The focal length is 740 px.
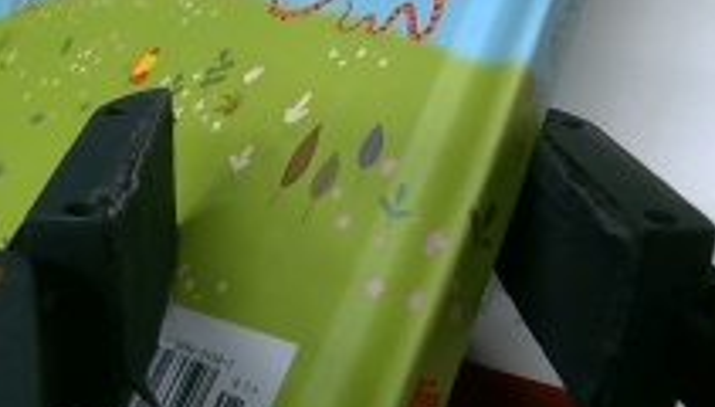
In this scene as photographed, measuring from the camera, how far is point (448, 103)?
8.7cm

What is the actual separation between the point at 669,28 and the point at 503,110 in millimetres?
77

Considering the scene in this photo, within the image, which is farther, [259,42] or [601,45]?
[601,45]

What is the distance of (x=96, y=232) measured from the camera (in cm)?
7.0

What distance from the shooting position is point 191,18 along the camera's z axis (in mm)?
147

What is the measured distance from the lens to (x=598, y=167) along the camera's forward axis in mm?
84

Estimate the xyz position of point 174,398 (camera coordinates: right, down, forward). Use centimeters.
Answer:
(-2.1, 2.3, 8.7)

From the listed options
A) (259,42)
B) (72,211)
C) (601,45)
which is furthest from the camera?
(601,45)

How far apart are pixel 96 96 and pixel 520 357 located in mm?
99

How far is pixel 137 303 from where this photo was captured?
0.262 ft

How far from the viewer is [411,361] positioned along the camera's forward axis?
0.078 meters

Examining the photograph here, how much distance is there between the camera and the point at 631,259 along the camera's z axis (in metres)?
0.074

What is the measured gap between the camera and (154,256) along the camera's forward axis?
8.6 cm

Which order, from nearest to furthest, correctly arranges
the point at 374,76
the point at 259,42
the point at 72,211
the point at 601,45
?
the point at 72,211 → the point at 374,76 → the point at 259,42 → the point at 601,45

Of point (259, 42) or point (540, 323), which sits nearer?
point (540, 323)

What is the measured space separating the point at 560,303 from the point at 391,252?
0.021m

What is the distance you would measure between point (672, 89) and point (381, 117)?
0.073 metres

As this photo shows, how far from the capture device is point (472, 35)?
9.0 cm

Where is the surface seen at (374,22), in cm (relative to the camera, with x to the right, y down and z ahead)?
(0.2, -2.5, 10.1)

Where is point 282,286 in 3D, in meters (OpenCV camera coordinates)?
(-0.009, 0.009, 0.086)

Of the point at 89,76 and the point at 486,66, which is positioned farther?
the point at 89,76

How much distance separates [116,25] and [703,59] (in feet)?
0.404

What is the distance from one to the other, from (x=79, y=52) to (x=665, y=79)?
12.7 cm
